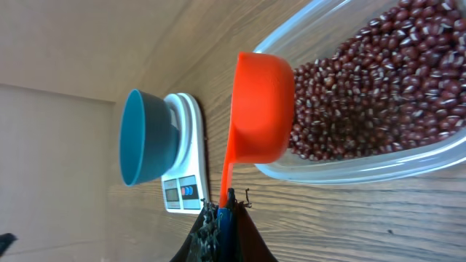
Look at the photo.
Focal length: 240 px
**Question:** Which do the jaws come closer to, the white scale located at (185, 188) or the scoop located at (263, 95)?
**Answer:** scoop

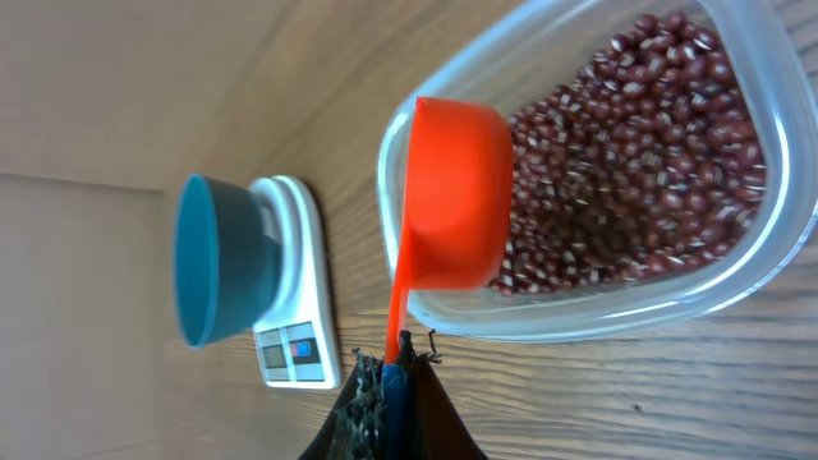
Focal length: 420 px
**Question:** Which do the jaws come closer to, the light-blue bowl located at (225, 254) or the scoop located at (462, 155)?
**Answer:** scoop

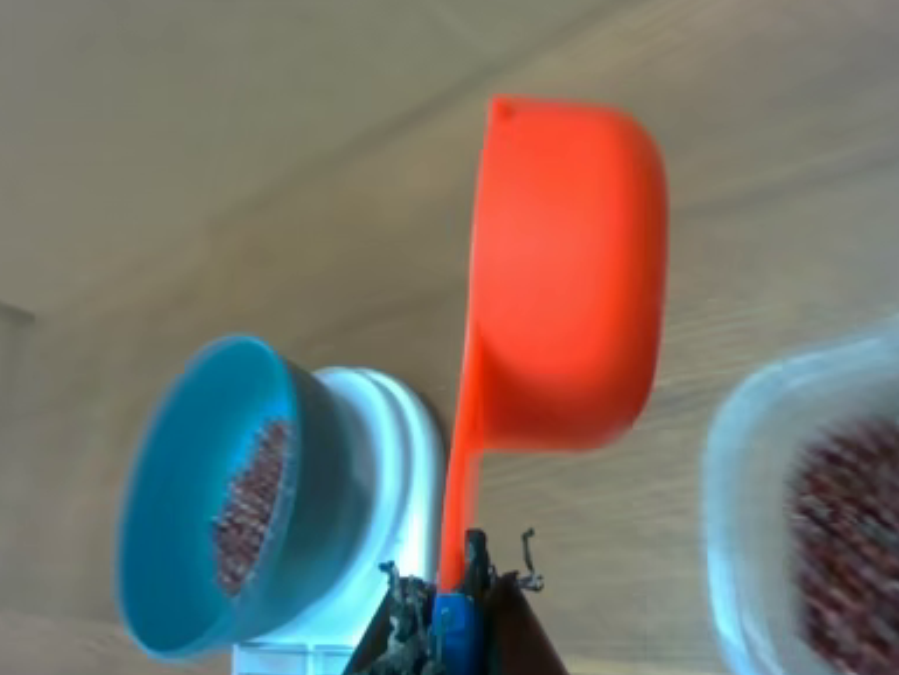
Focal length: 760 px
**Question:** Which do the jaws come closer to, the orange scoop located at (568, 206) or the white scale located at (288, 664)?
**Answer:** orange scoop

